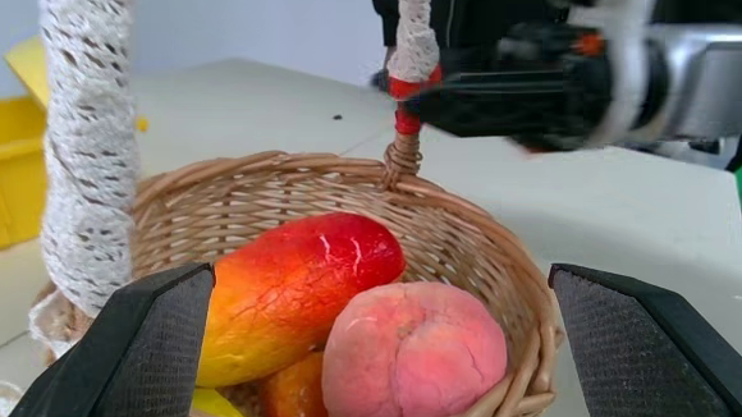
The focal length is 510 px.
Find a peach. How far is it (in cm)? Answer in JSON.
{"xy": [408, 353], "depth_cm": 16.0}
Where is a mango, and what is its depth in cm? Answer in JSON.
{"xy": [287, 291], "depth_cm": 20.6}
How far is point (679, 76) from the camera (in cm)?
20.9
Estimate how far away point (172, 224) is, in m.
0.26
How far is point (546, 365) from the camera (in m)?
0.17
